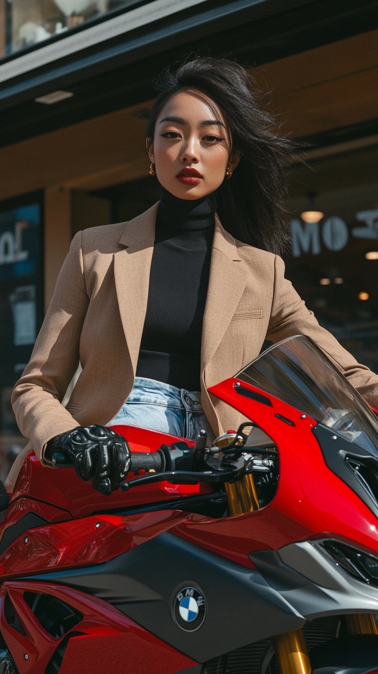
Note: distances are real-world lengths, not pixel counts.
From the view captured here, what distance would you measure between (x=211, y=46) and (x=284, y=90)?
3.19ft

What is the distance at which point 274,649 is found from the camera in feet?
4.03

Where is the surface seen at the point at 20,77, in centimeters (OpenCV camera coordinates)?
(-123, -189, 488)

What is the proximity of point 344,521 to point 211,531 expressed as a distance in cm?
24

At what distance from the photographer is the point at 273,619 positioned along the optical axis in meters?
1.10

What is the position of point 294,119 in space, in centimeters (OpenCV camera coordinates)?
(82, -169, 520)

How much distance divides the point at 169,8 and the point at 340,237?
93.1 inches

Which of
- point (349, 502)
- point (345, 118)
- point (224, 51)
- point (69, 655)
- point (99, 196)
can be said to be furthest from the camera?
point (99, 196)

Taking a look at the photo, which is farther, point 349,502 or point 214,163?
point 214,163

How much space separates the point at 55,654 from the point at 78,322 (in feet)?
2.84

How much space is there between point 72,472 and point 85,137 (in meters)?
4.63

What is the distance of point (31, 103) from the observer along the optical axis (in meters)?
5.04

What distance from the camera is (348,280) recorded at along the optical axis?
544 centimetres

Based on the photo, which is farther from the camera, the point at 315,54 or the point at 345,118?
the point at 345,118

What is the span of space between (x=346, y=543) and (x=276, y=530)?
114 millimetres

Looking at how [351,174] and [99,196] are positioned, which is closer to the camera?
[351,174]

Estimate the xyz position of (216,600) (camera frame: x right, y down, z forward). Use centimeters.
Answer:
(5, 45, 115)

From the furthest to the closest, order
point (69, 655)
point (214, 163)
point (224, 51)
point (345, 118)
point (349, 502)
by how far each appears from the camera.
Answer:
1. point (345, 118)
2. point (224, 51)
3. point (214, 163)
4. point (69, 655)
5. point (349, 502)

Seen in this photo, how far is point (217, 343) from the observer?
1.82 meters

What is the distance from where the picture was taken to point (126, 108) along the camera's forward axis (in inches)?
194

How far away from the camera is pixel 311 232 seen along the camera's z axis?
568 cm

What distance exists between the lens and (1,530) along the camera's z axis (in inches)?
67.9

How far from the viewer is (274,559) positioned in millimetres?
1113
